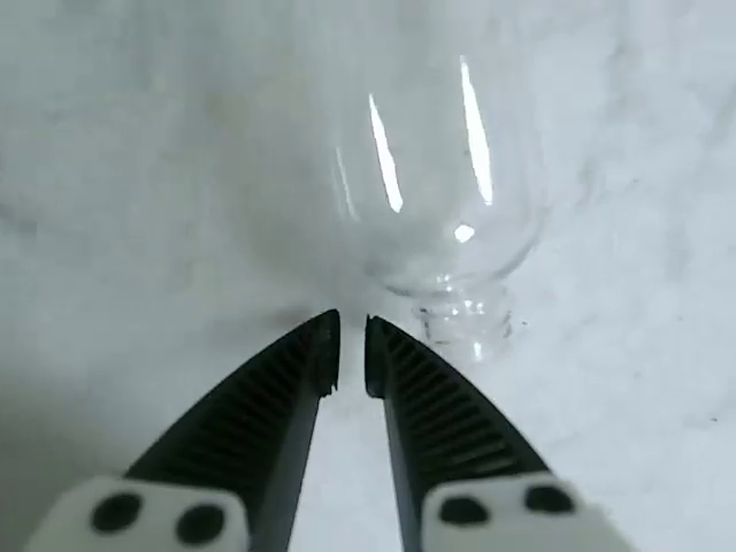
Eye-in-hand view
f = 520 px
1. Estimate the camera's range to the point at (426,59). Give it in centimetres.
14.4 centimetres or so.
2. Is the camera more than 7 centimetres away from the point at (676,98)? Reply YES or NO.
YES
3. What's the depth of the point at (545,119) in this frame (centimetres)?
Roughly 15.3 centimetres.
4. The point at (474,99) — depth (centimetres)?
Depth: 14.8 centimetres.
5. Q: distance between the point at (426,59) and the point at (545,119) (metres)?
About 0.040 metres, straight-line.
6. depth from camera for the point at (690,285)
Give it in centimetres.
I'd say 16.9 centimetres.
